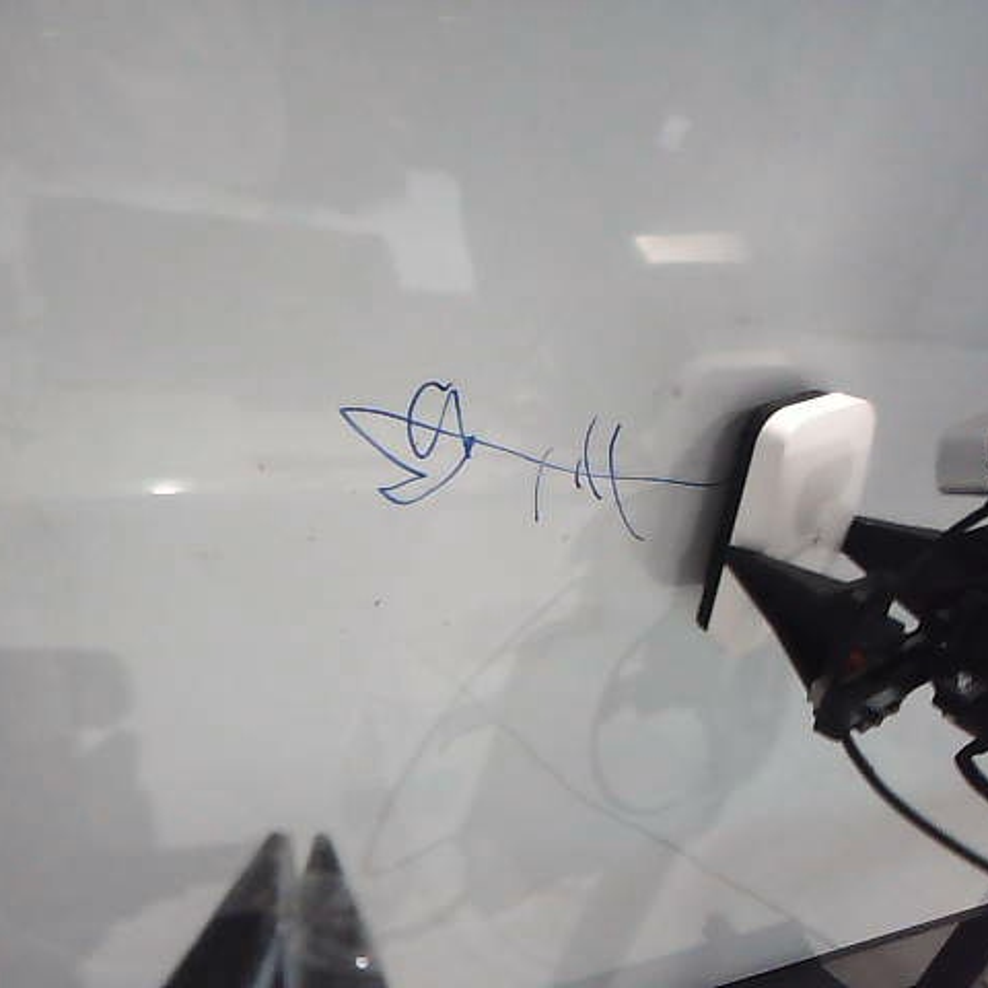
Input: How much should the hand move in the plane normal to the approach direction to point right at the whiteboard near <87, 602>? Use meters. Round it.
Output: left: 0.11 m and down: 0.13 m
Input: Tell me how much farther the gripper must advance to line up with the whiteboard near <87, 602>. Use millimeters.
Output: 223 mm
